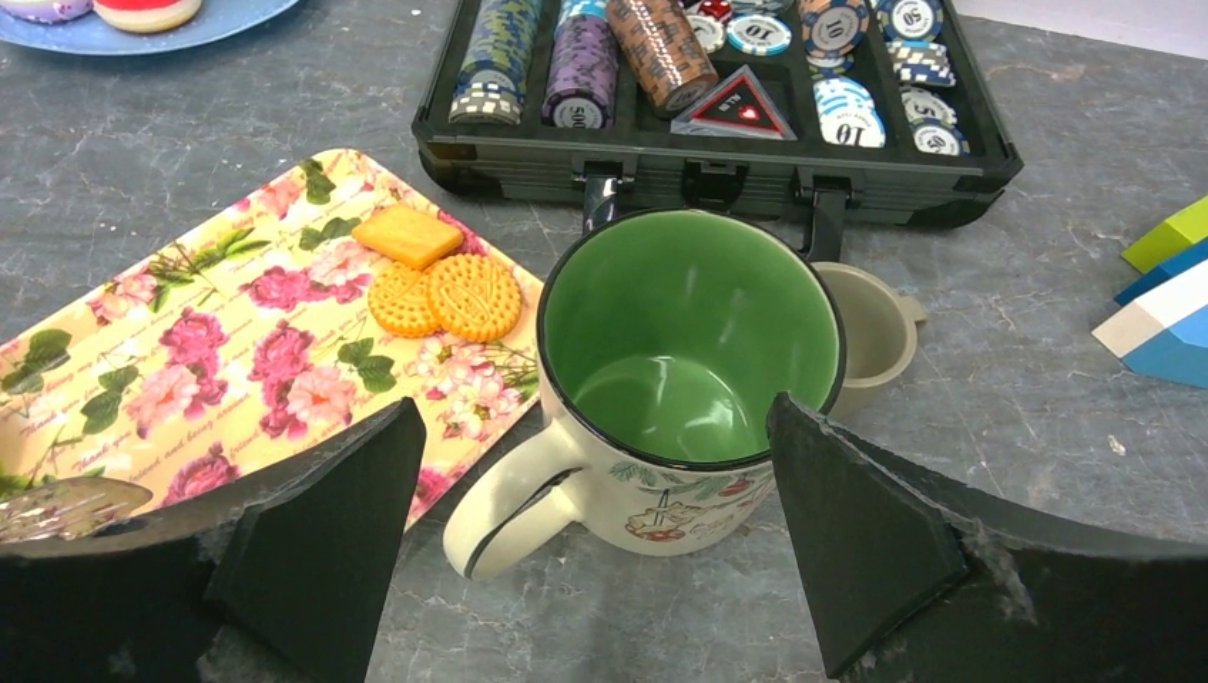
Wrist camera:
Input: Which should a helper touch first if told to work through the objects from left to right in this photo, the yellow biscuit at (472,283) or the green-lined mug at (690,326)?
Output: the yellow biscuit
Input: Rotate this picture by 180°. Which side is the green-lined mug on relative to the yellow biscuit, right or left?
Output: left
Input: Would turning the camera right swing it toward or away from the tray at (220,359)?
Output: away from
